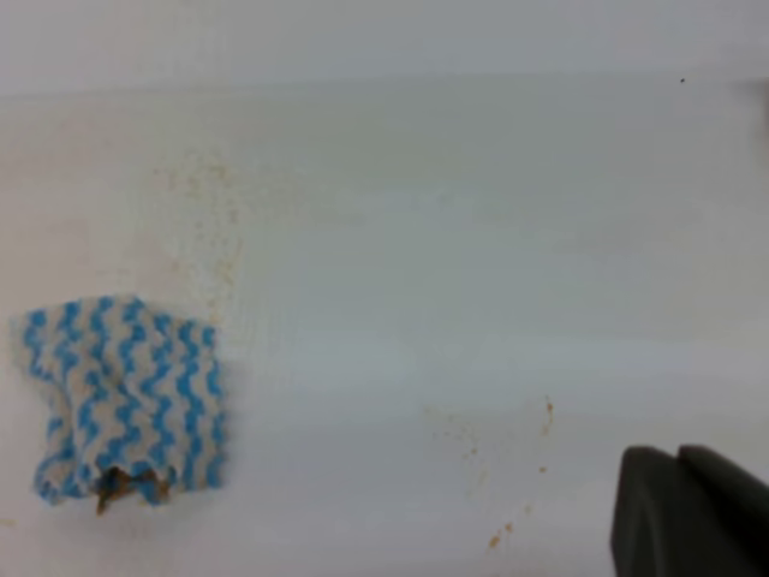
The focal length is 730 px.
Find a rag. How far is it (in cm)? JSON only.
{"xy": [121, 404], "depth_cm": 28.7}
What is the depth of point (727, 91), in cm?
54.3
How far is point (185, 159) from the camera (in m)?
0.472
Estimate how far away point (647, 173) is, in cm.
46.1
